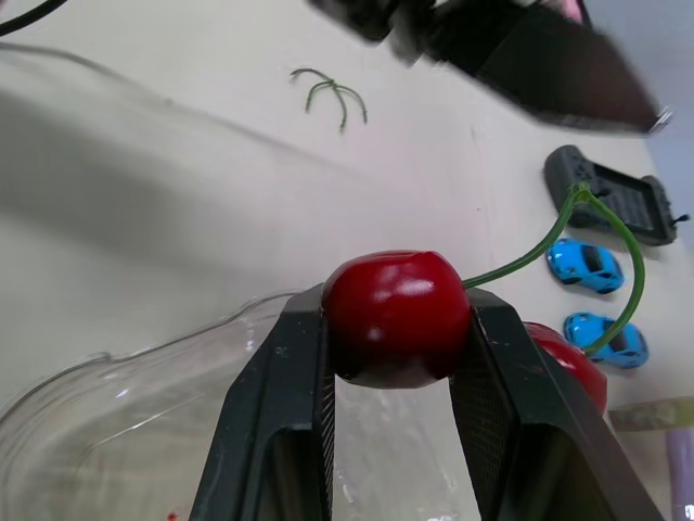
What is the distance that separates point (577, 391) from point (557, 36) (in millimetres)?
98

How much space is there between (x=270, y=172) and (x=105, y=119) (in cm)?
10.6

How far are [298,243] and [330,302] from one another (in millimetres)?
209

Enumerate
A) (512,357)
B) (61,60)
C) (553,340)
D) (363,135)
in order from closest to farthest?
(512,357), (553,340), (61,60), (363,135)

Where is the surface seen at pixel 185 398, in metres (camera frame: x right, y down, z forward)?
(-0.084, 0.070, 0.218)

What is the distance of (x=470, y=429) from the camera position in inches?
3.08

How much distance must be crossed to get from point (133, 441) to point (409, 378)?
177mm

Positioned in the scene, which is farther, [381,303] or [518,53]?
[518,53]

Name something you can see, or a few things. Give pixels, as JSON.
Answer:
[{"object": "shared green stem", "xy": [582, 194]}]

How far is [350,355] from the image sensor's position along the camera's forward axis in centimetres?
7.8

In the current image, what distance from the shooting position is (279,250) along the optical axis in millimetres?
278

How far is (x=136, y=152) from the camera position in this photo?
0.857 feet

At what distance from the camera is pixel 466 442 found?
80mm

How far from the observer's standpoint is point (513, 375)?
63 millimetres

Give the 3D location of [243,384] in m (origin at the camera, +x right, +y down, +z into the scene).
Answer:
(-0.016, 0.019, 0.065)

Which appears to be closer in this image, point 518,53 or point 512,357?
point 512,357

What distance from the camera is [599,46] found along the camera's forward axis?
113mm

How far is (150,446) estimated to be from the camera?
20.2 cm
